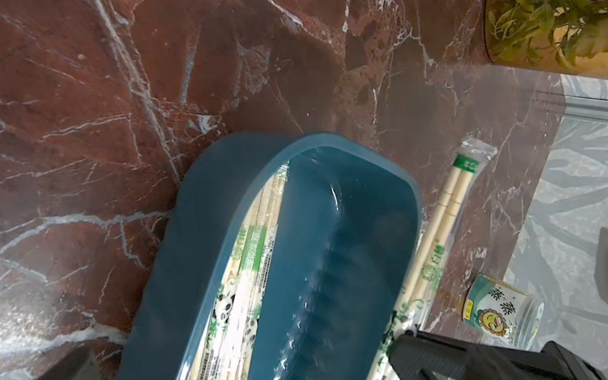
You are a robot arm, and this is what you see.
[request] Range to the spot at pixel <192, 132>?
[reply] approximately 0.184 meters
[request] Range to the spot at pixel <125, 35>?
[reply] approximately 0.148 meters
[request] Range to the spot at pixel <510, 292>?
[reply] approximately 0.578 meters
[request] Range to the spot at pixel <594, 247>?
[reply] approximately 0.732 meters
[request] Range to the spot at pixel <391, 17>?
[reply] approximately 0.276 meters
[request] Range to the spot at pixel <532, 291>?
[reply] approximately 0.769 meters
